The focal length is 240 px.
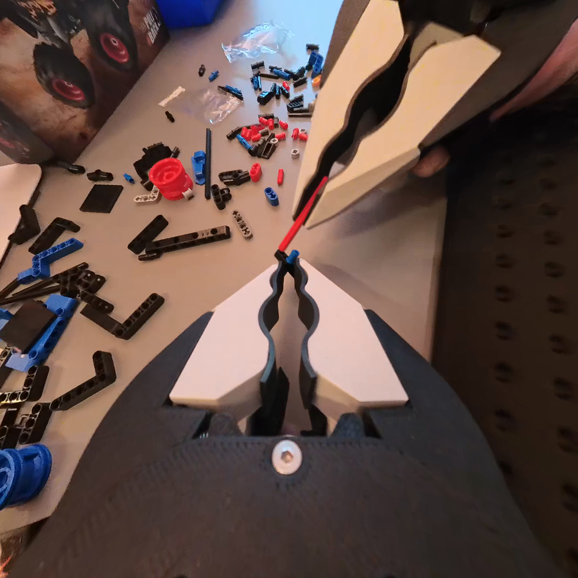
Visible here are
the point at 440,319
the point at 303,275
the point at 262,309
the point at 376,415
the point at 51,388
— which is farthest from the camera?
the point at 51,388

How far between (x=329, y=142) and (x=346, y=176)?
0.020 metres

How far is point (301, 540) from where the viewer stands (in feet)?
0.129

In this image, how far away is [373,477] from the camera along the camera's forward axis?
0.046m

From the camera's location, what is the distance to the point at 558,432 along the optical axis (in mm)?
107

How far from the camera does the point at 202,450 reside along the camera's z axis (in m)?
0.050

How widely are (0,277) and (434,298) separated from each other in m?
0.356

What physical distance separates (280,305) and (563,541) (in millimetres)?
161

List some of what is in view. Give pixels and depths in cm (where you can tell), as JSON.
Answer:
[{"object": "thin red axle", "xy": [297, 225], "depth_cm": 14.0}, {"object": "printed box", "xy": [62, 69], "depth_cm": 23.8}, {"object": "blue pin", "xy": [292, 256]}]

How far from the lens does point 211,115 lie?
0.865 feet

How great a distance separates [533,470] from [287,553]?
12.9cm

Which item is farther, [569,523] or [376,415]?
[569,523]

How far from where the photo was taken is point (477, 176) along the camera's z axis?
0.170 m

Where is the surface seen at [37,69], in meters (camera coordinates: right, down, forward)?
(-0.229, -0.200, 0.221)

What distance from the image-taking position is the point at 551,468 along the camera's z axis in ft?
0.338

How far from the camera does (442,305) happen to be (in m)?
0.149

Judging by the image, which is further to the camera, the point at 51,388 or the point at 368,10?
the point at 51,388

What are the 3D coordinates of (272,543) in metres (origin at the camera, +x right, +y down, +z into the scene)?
(-0.003, 0.041, 0.039)
